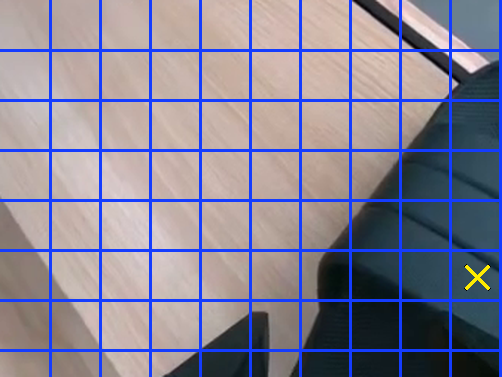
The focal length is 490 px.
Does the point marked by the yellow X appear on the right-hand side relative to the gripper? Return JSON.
{"estimate": true}
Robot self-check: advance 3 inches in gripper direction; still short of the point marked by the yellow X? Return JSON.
{"estimate": false}
